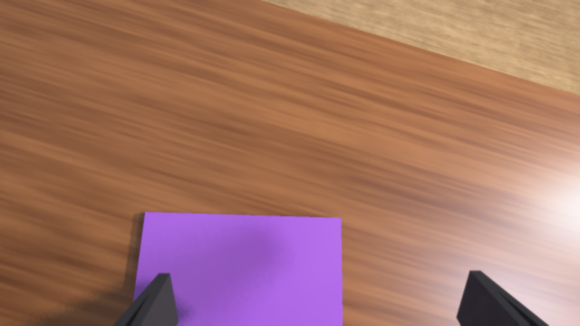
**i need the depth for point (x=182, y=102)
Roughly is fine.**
I'd say 0.16 meters.

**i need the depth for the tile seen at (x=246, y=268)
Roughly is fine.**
Roughly 0.14 meters.

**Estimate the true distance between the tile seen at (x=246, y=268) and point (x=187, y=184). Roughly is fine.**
~0.05 meters

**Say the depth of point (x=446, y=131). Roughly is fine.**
About 0.17 meters from the camera.

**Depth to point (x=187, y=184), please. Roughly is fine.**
Looks like 0.15 meters.

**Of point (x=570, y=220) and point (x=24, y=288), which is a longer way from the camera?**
point (x=570, y=220)

